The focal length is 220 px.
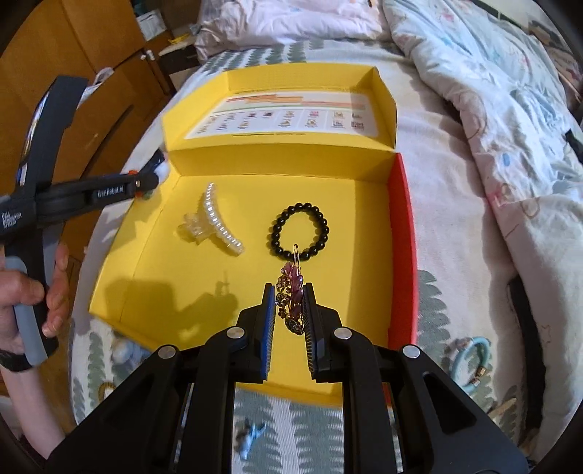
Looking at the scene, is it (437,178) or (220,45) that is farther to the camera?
(220,45)

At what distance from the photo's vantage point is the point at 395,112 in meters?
0.21

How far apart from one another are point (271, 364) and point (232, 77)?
0.54m

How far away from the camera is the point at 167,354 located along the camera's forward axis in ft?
0.20

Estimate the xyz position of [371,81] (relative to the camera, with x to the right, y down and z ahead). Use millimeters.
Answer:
(170, -311, 359)

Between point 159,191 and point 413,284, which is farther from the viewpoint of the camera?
point 159,191

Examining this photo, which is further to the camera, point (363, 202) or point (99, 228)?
point (99, 228)

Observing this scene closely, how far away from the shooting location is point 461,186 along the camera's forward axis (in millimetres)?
249

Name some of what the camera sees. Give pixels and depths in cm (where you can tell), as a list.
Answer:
- open yellow box (175,277): 24.4 cm
- light blue bracelet (470,359)
- black bead bracelet (300,231)

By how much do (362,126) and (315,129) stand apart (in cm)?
6.4

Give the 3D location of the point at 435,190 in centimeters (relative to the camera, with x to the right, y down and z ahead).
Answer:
(20.1, -6.0, 25.4)

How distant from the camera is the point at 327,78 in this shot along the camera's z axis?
0.38 meters

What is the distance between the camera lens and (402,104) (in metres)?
0.34

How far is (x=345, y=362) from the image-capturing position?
2.69 inches

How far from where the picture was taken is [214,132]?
0.30 m

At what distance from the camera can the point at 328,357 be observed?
0.235 feet

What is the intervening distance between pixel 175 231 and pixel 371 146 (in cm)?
27.2

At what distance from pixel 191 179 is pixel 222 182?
0.06 metres
